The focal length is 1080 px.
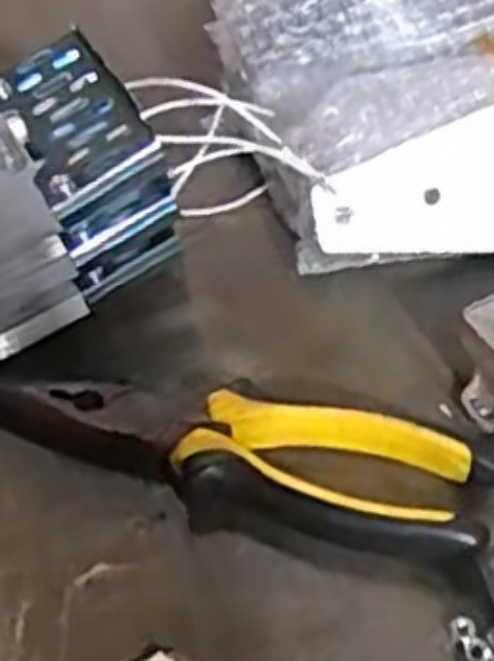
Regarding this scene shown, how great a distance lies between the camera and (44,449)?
39.0cm

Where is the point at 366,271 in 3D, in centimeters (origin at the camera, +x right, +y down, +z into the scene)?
(5.0, -2.5, 44.6)

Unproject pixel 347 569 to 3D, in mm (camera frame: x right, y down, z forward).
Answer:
(33, 78, 357)

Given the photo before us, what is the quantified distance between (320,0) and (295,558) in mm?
241

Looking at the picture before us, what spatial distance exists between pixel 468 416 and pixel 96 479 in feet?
0.441

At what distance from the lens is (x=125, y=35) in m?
0.603

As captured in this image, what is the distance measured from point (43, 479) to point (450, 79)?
0.233 m

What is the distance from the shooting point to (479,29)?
0.462m

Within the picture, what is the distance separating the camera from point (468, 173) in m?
0.434

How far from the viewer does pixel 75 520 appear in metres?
0.375

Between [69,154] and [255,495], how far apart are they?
13.5 centimetres

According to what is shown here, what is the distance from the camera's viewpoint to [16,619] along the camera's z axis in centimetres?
35.2

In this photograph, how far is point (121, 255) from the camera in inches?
16.03

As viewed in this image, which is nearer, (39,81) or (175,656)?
(175,656)

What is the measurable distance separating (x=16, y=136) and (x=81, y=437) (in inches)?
4.47

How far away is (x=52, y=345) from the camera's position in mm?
417

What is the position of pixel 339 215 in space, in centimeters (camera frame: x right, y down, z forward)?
(3.7, -4.6, 43.1)

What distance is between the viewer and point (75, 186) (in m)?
0.375

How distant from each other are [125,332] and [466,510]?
14.8 centimetres
